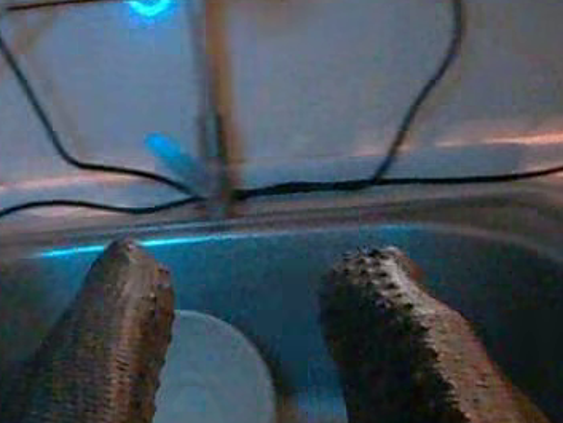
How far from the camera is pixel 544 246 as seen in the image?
0.446 m

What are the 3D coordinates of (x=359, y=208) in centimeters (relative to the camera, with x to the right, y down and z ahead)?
(6.4, -0.3, 54.9)

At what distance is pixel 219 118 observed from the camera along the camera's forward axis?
54.7 cm

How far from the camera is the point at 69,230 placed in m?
0.543

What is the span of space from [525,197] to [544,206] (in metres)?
0.028

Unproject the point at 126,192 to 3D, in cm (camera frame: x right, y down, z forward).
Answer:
(-14.7, -1.8, 59.7)

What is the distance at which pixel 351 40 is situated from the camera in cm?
58.0

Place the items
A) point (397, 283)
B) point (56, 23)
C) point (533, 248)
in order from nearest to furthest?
point (397, 283)
point (533, 248)
point (56, 23)

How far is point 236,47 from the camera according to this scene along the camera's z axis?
571mm

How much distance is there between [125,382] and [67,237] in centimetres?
49.3

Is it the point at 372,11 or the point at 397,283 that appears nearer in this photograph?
the point at 397,283

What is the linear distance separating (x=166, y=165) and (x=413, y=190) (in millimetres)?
227

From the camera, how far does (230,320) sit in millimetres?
550

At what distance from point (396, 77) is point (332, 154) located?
0.088 metres

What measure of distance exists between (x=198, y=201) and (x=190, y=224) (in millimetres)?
38

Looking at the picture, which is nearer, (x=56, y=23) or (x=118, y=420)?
(x=118, y=420)

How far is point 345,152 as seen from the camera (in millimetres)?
612

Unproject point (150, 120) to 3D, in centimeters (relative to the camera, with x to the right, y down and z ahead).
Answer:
(-12.3, -8.5, 59.3)

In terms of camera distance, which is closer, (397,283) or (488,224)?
(397,283)

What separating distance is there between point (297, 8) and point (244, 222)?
0.194 m

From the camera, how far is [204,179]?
1.840ft

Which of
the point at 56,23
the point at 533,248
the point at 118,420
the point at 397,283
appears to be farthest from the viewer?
the point at 56,23

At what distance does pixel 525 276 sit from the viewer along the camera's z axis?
0.454 metres
